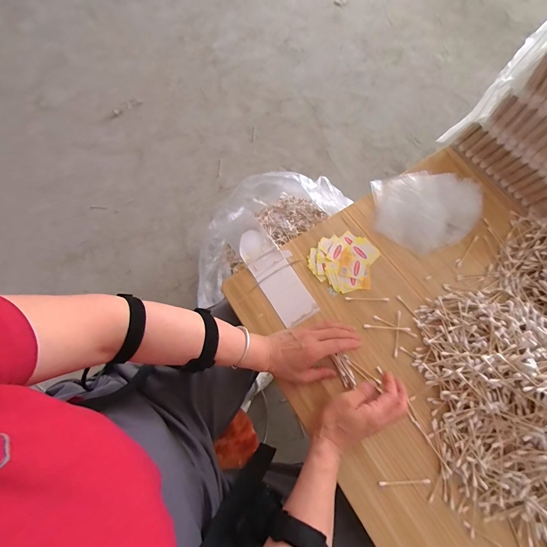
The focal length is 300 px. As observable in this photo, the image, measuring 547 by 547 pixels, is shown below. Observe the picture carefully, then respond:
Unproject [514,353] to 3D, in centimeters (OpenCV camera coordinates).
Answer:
(32.9, 10.9, 40.5)

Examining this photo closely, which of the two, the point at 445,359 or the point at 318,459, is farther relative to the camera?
the point at 445,359

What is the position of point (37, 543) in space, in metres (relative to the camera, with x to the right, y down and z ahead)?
(-0.134, 0.153, 0.168)

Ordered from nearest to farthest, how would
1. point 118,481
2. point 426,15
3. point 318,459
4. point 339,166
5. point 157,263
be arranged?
1. point 118,481
2. point 318,459
3. point 157,263
4. point 339,166
5. point 426,15

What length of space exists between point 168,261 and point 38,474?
3.154 feet

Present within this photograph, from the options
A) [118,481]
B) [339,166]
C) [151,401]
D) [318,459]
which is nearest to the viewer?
[118,481]

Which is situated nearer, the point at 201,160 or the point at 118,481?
the point at 118,481

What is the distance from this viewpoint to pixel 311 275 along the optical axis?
49.6cm

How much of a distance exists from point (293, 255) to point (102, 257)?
96.2 cm

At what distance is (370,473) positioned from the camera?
1.332 feet

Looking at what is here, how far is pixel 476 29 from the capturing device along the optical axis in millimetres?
1396

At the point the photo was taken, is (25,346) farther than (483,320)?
No

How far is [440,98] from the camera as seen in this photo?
1235 millimetres

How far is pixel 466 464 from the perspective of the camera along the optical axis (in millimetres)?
387

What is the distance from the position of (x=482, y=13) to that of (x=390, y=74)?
2.075 ft

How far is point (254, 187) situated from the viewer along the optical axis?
92.0cm

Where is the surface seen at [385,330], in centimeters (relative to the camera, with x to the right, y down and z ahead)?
(17.4, 8.8, 46.0)

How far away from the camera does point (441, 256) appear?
0.494 meters

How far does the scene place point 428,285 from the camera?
479mm

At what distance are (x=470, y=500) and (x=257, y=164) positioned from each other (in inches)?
44.51

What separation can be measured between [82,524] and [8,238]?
1.486 metres

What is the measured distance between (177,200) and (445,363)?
109.2 centimetres

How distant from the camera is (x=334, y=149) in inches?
47.77
